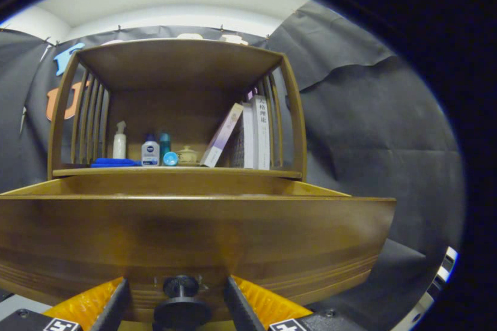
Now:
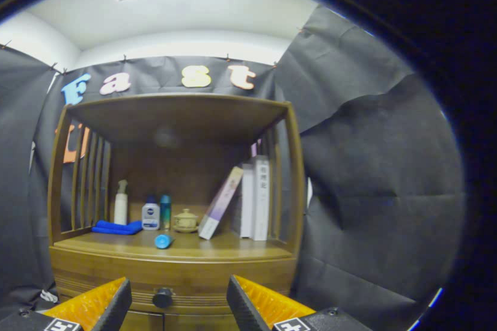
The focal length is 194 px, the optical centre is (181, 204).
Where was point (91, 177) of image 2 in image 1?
[90, 121]
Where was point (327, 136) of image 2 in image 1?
[318, 95]
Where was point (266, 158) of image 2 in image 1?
[264, 98]
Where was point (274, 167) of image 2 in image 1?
[272, 105]
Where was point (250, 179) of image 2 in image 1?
[250, 116]
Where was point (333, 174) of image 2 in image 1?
[325, 128]
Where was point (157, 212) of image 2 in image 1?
[157, 150]
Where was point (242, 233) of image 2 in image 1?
[245, 164]
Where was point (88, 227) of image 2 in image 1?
[86, 163]
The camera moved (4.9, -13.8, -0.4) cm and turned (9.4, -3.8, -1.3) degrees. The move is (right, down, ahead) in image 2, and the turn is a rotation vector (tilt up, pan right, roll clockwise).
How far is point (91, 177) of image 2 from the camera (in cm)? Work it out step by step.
In image 1: (90, 121)
Lens distortion: too large to triangulate
Estimated depth ~ 57.1 cm
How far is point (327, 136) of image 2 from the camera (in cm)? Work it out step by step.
In image 1: (318, 95)
Lens distortion: too large to triangulate
Estimated depth ~ 69.6 cm
